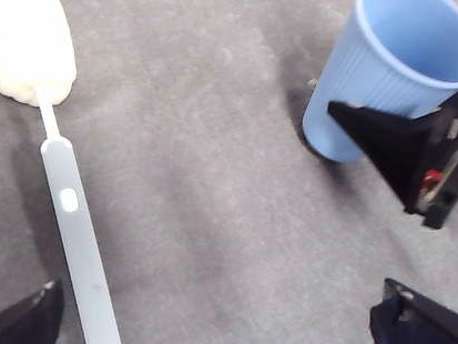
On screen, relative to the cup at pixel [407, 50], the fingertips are lower.
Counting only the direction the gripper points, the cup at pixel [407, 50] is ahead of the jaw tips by 10in.
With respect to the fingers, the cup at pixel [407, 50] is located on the right.
